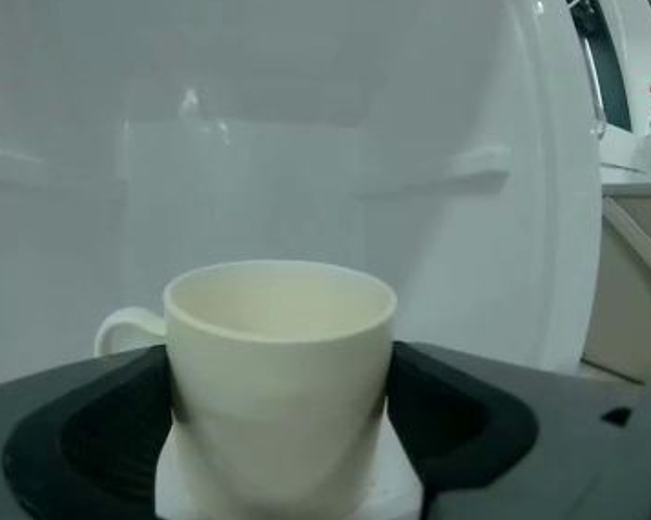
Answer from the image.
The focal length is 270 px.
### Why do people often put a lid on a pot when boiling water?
A lid traps heat and steam, so the water boils faster.

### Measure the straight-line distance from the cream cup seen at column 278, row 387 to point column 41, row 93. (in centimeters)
~26.8 cm

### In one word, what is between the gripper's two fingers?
Mug

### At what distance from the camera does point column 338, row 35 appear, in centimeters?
I'd estimate 16.2 cm.

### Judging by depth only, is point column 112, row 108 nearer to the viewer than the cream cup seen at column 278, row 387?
No.

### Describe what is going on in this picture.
A gripper with dark fingers is holding a plain cream mug between them, with the mug's handle on the left. Behind it is a large, glossy white surface with a curved right edge. Part of a pale cabinet-like shape and some other white surfaces can be seen at the far right.

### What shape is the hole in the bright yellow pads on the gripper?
The gripper's pads are black, not bright yellow.

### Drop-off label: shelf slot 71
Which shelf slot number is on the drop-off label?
The drop-off label says shelf slot 71.

